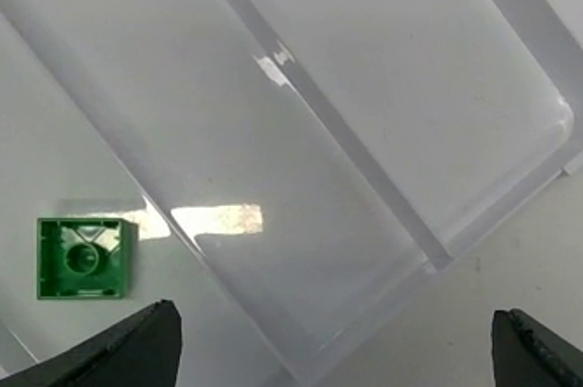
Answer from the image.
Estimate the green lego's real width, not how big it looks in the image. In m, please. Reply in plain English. A grasp on the green lego requires a jaw opening of about 0.034 metres.
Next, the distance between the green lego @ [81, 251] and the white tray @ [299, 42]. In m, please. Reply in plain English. In the real scene, the green lego @ [81, 251] and the white tray @ [299, 42] are separated by 0.130 metres, point to point.
